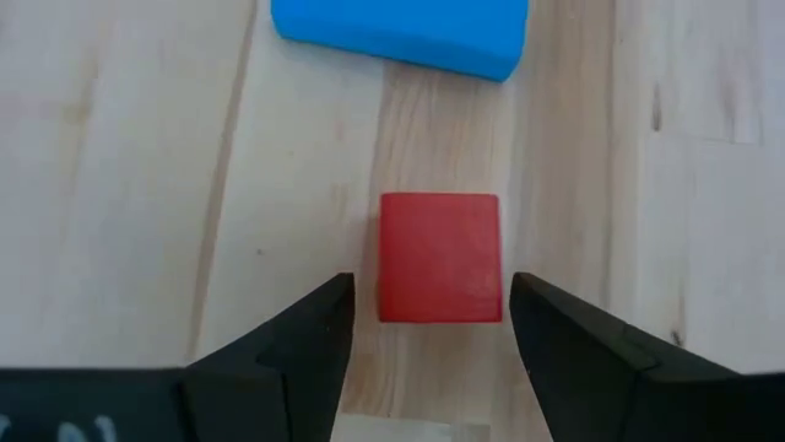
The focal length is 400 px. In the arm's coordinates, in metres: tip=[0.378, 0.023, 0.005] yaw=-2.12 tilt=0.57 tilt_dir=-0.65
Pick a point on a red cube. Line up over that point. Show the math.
Red cube: at (440, 257)
Spot straight below the gripper: (437, 292)
Gap right in the image: about -0.001 m
Gap up in the image: about 0.008 m
Image right, in the arm's axes = (cos(yaw), sin(yaw)) = (cos(-2.12), sin(-2.12)) = (-0.522, -0.853)
Image up, in the arm's axes = (-sin(yaw), cos(yaw)) = (0.853, -0.522)
Move = gap right * image right + gap up * image up = -0.001 * (-0.522, -0.853) + 0.008 * (0.853, -0.522) = (0.007, -0.003) m
Target = tip + move = (0.378, 0.023) + (0.007, -0.003) = (0.385, 0.020) m
Distance to move = sqrt(0.007^2 + (-0.003)^2) = 0.008 m
Lined up already (within 0.02 m)? 0.008 < 0.02, so yes
